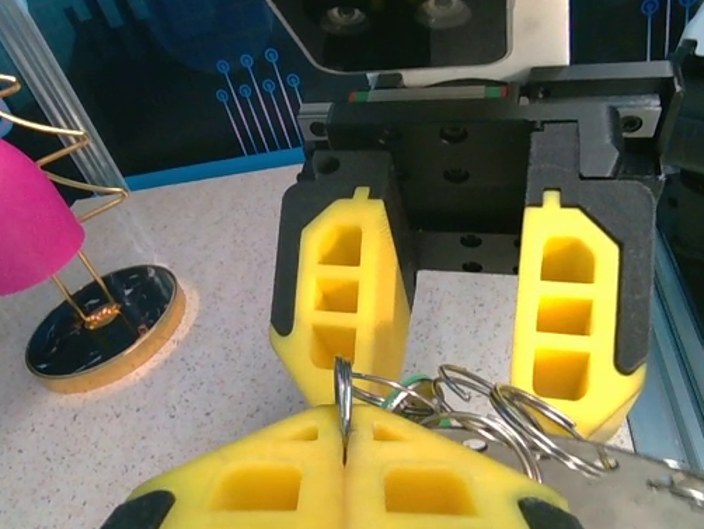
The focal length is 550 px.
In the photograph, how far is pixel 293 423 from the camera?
0.274 feet

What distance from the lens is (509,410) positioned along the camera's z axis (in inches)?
4.26

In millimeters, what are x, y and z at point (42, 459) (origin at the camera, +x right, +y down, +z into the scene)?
(-244, 154, 428)

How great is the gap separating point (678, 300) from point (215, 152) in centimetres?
64.6

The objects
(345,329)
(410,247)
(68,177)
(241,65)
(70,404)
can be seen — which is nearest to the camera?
(345,329)

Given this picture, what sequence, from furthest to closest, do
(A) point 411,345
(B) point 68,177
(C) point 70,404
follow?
(B) point 68,177
(C) point 70,404
(A) point 411,345

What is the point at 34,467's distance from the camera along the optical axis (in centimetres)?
42.4

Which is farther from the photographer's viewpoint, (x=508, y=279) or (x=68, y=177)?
(x=68, y=177)

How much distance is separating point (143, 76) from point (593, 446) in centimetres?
79.6

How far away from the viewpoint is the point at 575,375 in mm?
116

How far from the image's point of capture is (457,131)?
0.442ft

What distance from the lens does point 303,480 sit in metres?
0.070

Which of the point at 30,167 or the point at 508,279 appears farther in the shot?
the point at 508,279

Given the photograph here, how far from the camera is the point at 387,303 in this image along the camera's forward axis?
137 mm

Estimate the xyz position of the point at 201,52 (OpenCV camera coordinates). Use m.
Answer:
(-0.204, -0.286, 0.718)

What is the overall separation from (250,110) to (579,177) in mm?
698

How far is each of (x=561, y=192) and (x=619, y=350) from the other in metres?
0.034

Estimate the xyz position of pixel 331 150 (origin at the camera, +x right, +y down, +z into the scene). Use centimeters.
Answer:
(-0.5, -3.0, 14.0)

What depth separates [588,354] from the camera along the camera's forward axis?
11.1 centimetres

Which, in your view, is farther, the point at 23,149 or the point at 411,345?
the point at 23,149

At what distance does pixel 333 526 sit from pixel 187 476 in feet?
0.067

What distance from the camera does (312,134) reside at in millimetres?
153

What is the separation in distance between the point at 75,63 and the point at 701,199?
787mm
